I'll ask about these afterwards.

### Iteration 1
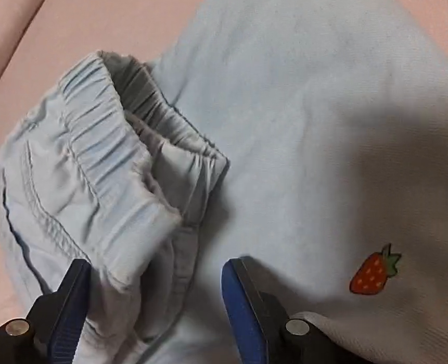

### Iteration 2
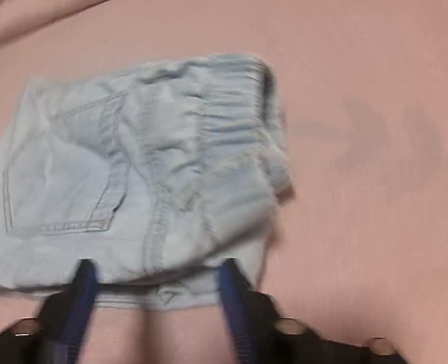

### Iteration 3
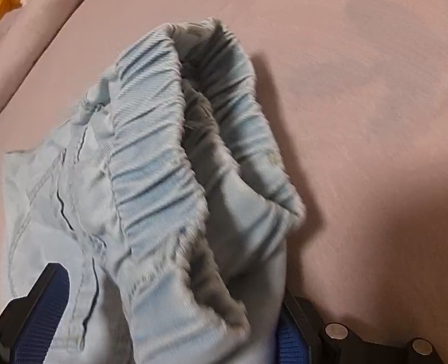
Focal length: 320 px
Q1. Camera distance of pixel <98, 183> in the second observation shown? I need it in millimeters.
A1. Roughly 187 millimeters

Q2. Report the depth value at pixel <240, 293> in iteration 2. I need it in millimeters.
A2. Roughly 97 millimeters

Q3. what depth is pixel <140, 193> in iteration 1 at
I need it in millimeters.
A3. Roughly 103 millimeters

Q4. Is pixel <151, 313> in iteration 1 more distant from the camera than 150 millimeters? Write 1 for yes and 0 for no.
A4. 0

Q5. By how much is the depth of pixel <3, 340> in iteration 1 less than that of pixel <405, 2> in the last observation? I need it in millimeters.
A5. 40 millimeters

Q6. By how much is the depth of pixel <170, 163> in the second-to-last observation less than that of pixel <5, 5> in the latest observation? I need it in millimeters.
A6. 379 millimeters

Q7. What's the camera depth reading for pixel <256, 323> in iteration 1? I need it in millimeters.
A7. Roughly 81 millimeters

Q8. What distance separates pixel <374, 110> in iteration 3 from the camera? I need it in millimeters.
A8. Roughly 96 millimeters

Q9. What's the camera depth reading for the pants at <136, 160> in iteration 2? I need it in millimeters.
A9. Roughly 181 millimeters

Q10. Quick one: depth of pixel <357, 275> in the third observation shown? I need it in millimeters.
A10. Roughly 86 millimeters

